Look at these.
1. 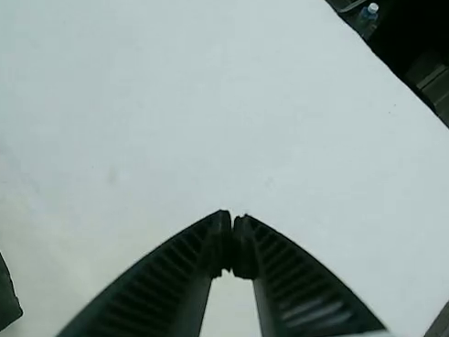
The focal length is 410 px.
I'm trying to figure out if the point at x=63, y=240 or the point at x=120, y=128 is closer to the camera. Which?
The point at x=63, y=240 is nearer.
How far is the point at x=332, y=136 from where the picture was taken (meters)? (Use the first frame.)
Roughly 0.409 metres from the viewpoint.
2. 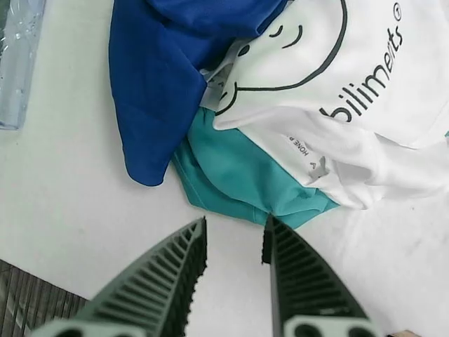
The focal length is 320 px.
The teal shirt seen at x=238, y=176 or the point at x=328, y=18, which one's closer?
It looks like the point at x=328, y=18 is nearer.
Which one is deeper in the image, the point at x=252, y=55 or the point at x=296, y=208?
Farther: the point at x=296, y=208
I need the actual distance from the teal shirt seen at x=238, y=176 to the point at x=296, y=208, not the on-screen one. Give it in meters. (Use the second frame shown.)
~0.052 metres
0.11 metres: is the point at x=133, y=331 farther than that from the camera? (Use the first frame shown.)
Nope.
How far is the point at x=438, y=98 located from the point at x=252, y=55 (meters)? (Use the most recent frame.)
Best guess: 0.134 metres.
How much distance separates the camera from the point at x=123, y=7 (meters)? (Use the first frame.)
Approximately 0.427 metres.
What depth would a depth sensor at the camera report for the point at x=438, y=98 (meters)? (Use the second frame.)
About 0.219 metres from the camera.
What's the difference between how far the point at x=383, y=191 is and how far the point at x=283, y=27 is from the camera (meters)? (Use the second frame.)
The point at x=383, y=191 sits 0.050 metres further back.
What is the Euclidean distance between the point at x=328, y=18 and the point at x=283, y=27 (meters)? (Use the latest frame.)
The distance is about 0.028 metres.
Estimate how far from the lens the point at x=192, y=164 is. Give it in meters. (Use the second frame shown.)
It's roughly 0.279 metres from the lens.
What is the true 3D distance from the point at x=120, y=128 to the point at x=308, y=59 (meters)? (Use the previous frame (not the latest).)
Approximately 0.221 metres.
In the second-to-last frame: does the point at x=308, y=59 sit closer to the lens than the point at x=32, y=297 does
Nope.
